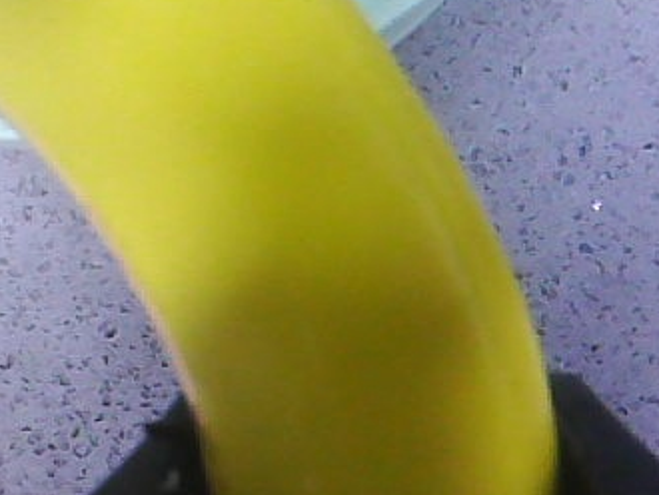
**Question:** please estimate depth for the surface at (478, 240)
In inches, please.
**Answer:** 3.6 inches

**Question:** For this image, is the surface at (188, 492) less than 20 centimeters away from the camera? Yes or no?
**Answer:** yes

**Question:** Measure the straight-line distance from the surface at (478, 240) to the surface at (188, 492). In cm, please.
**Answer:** 3.5 centimeters

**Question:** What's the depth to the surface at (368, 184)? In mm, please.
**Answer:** 90 millimeters

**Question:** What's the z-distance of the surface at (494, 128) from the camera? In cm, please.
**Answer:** 24.5 centimeters

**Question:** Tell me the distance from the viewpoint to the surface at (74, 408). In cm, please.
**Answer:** 24.0 centimeters

